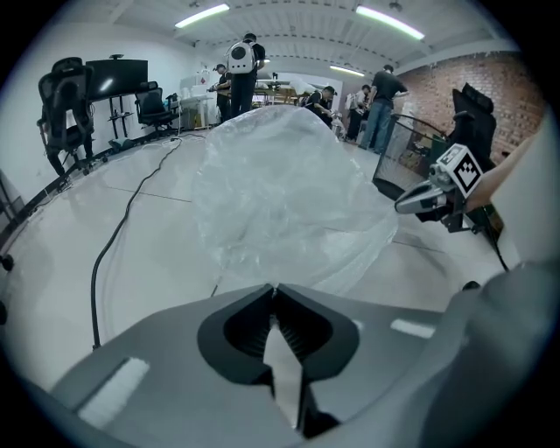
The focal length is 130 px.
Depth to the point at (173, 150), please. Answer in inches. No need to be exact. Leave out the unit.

28

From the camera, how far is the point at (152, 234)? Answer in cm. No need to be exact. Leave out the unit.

18

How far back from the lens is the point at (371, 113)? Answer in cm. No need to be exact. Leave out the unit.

173

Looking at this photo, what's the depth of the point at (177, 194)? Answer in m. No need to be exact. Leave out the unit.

0.27

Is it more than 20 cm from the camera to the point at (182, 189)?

yes

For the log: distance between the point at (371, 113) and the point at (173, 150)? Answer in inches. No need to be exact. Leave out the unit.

123

